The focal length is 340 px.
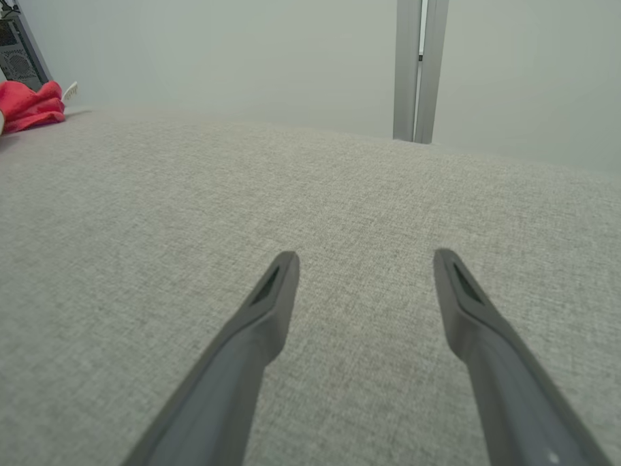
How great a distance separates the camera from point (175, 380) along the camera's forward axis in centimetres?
11.1

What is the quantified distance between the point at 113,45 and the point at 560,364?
1.03 metres

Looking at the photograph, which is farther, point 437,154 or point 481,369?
point 437,154

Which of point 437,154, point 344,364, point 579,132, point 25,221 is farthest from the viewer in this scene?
point 579,132

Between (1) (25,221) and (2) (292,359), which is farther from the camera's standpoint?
(1) (25,221)

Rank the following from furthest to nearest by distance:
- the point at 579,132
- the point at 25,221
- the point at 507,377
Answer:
the point at 579,132 > the point at 25,221 > the point at 507,377

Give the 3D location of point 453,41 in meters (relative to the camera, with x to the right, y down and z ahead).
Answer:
(0.218, -0.293, 0.488)

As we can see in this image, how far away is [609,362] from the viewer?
0.310 feet

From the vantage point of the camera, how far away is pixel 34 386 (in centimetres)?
11.7

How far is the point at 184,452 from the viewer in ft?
0.18

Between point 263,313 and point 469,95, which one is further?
point 469,95

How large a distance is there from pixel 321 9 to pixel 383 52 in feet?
0.41

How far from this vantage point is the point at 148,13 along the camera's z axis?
734 millimetres

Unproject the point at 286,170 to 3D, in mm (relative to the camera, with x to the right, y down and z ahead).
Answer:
(-15, -41, 230)

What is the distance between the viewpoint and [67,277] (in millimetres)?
160

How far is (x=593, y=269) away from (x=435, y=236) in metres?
0.07

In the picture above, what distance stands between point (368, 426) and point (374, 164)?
0.17 m

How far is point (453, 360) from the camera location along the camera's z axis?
4.05 inches

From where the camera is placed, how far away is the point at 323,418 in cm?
9.5

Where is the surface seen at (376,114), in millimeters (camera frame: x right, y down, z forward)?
(123, -219, 612)

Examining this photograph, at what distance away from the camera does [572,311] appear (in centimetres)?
11.2

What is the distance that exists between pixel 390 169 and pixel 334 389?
0.515ft

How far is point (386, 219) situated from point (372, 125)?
0.51m
